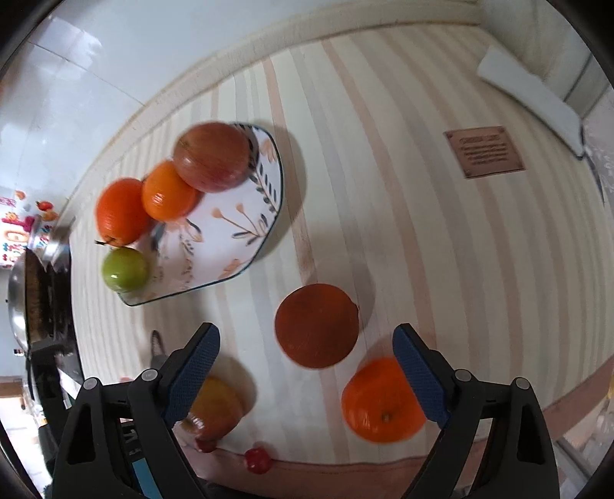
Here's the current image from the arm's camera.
[request] How distant is the spot at x=255, y=319 from the spot at x=292, y=83, in cm? Answer in JSON.
[reply] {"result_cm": 25.1}
[request] How distant is the spot at x=453, y=245 from the spot at x=309, y=250, in cm? Answer in JSON.
[reply] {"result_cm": 11.7}
[request] How distant is the spot at x=446, y=208 from the spot at x=347, y=187, in cm? Answer in JSON.
[reply] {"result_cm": 8.3}
[request] 30 centimeters: is the spot at x=255, y=319 farther than that from the camera? Answer in JSON.
[reply] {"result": false}
[request] What's the camera's distance to the spot at x=458, y=265, in cm? Answer in JSON.
[reply] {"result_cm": 15.5}
[request] Please tell me the depth of the spot at x=446, y=208 as seen from the camera. I need it in cm. Answer in JSON.
[reply] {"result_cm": 16.0}
[request] At what distance from the camera does the spot at x=309, y=250 appear, in cm? Answer in JSON.
[reply] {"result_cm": 19.2}
